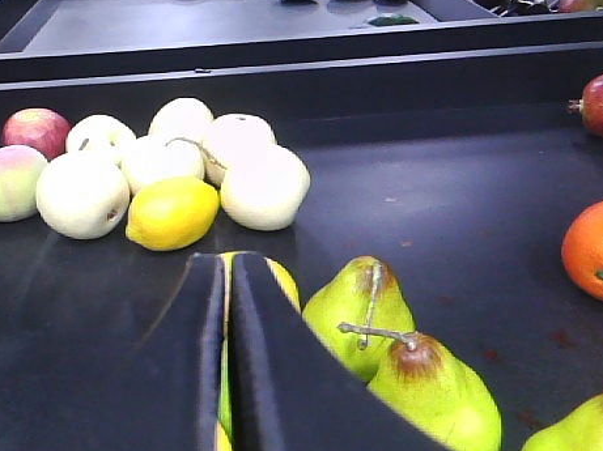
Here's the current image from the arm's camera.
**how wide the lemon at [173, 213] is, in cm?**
About 8.3 centimeters, judging by the image.

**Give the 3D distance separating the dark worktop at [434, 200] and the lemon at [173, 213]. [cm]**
Straight line: 26.8 centimeters.

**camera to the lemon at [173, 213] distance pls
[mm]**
Roughly 577 millimeters.

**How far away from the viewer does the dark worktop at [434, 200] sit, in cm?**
That's 65.2 centimeters.

